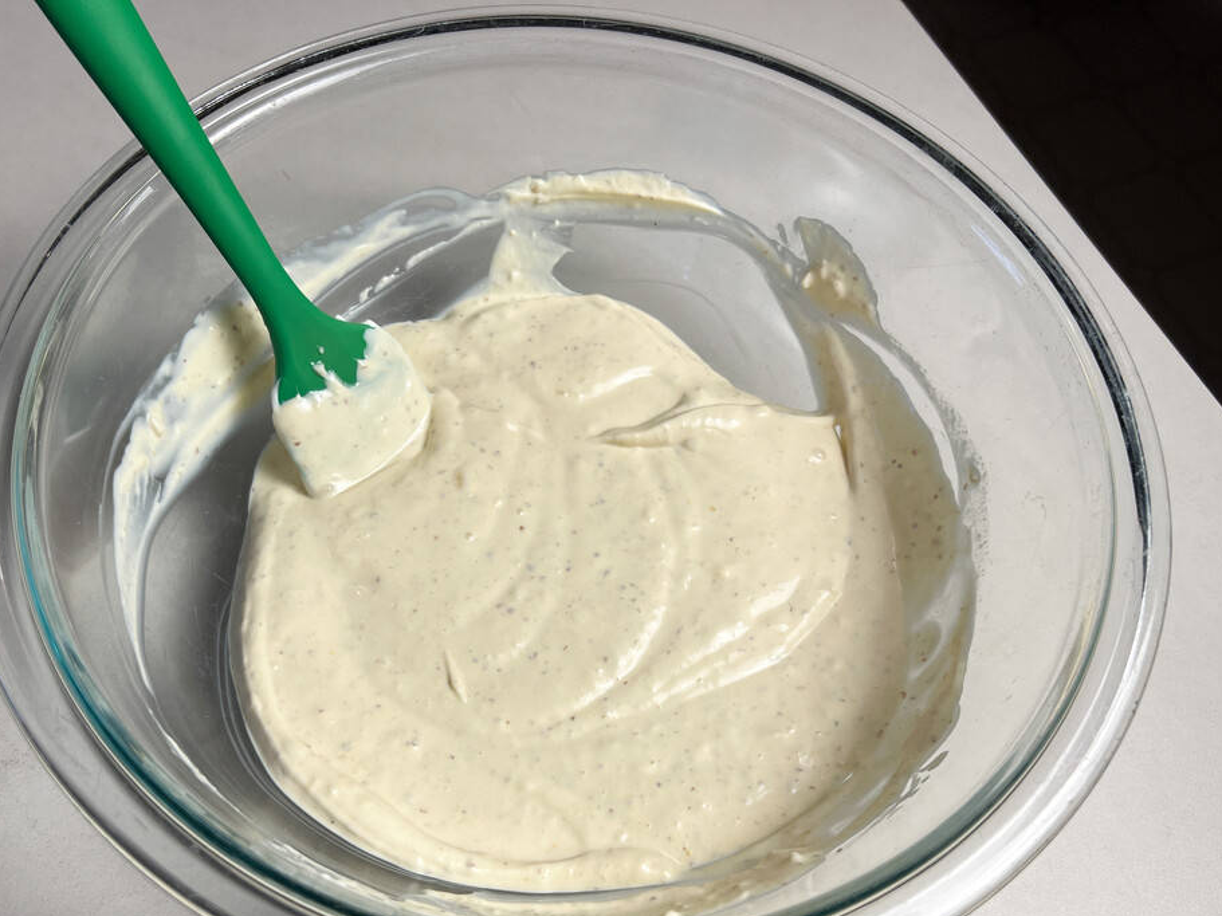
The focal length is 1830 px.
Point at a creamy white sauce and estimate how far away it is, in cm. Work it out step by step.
Position in the image: (584, 578)
Edges: (121, 521), (963, 622)
Apparent size = √((963 - 121)² + (622 - 521)²) = 848 px
Actual size ≈ 18.6 cm
Depth = focal length × actual size / apparent size = 1830 × 18.6 / 848 = 40.1 cm
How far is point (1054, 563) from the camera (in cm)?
37.8
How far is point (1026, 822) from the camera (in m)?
0.346
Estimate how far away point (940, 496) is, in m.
0.407
